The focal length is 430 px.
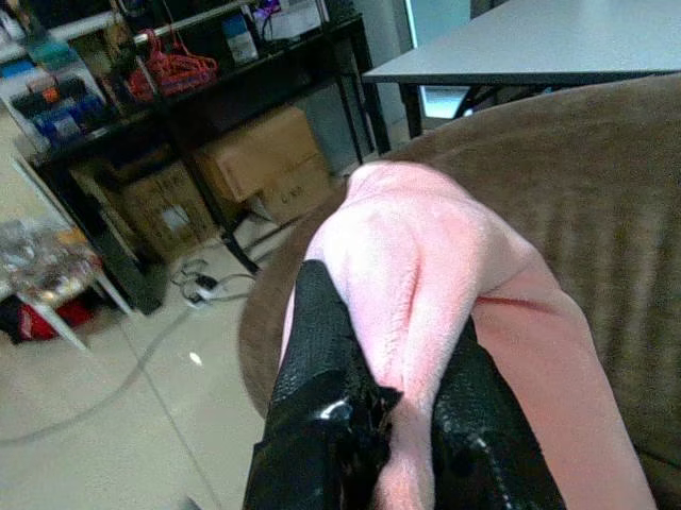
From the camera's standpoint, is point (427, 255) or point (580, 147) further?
point (580, 147)

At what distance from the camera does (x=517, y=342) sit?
112mm

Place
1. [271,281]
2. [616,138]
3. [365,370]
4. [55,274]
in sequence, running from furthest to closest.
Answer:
[55,274], [271,281], [616,138], [365,370]

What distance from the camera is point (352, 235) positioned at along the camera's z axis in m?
0.073

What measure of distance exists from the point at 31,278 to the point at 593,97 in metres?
1.697

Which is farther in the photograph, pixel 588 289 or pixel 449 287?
pixel 588 289

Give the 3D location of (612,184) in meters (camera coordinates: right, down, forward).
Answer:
(0.278, -0.069, 0.442)

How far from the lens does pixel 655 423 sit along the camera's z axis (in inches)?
18.20

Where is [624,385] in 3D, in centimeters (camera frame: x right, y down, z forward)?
(30.6, 14.6, 46.8)

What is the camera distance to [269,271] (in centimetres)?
57.1

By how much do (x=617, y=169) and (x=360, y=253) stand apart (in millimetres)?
471

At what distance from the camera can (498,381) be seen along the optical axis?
0.203 ft

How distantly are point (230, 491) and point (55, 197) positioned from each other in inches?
42.73

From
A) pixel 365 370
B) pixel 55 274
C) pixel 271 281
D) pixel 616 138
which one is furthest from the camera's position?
pixel 55 274

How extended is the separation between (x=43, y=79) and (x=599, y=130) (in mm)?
1992

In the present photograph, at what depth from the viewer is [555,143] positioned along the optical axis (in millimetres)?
478

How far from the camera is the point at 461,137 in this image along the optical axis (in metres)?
0.548

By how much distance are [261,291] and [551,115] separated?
41.0cm

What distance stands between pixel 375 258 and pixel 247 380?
527 mm

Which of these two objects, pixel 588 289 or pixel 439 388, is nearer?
pixel 439 388

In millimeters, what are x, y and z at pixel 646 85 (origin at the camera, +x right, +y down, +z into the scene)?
(328, -178, 464)

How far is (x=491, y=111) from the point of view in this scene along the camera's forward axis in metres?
0.562

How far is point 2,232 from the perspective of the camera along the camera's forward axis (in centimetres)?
156.4
